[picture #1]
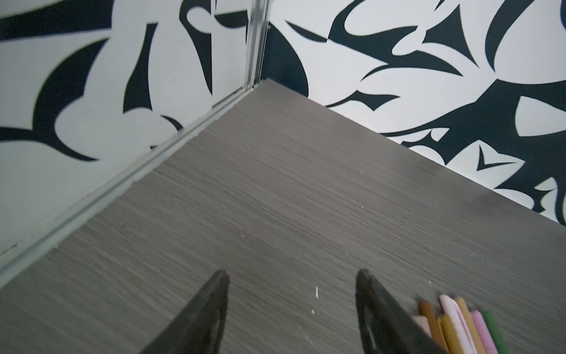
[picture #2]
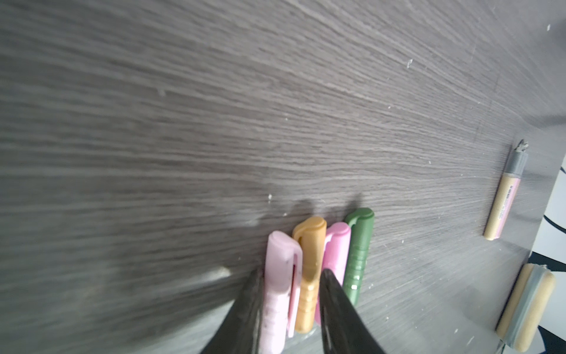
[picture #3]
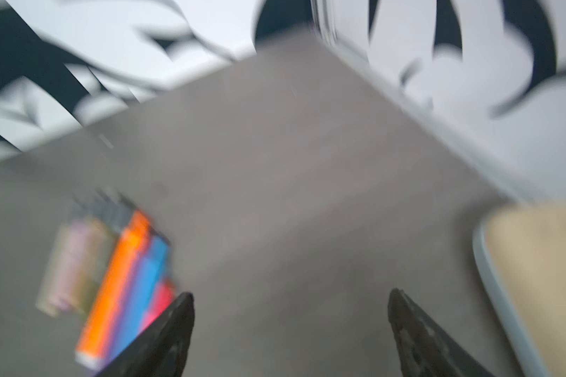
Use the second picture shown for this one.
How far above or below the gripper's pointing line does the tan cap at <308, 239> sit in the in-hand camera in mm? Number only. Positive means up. 17
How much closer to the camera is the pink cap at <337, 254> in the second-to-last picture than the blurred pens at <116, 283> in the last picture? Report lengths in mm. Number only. 95
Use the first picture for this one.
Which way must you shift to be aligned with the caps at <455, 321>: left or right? right
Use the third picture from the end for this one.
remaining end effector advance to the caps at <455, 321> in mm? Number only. 65
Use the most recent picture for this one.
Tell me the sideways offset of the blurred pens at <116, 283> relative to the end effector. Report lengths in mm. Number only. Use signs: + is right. -150
